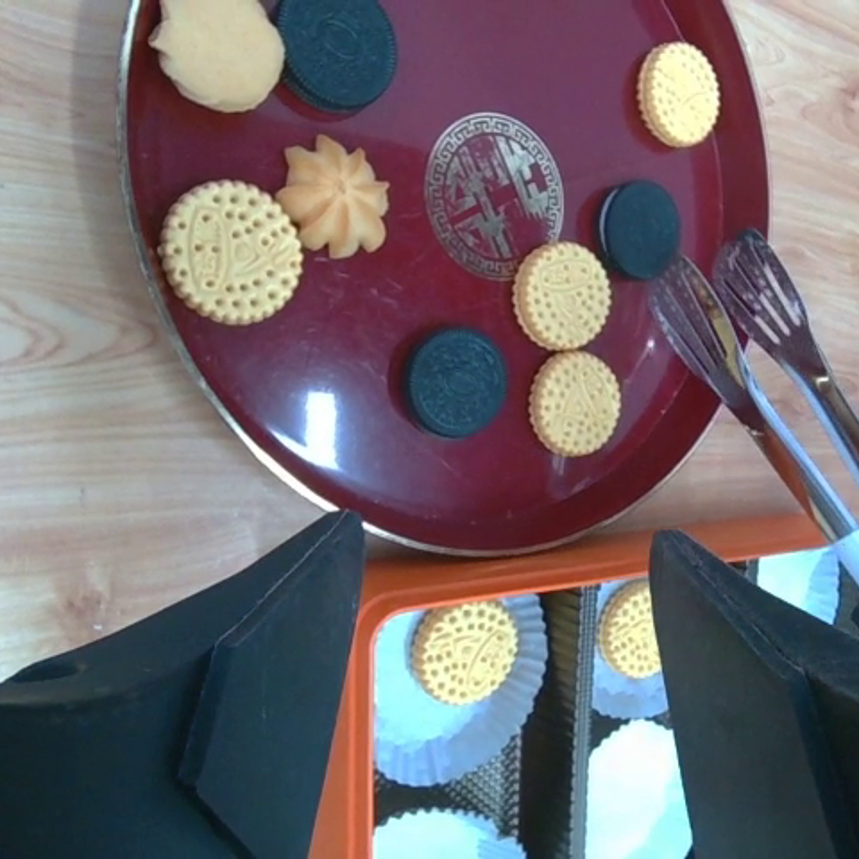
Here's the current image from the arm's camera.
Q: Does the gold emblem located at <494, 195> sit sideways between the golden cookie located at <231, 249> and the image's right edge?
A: Yes
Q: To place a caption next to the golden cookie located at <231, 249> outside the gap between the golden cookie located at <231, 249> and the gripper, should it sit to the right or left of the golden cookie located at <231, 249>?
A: Left
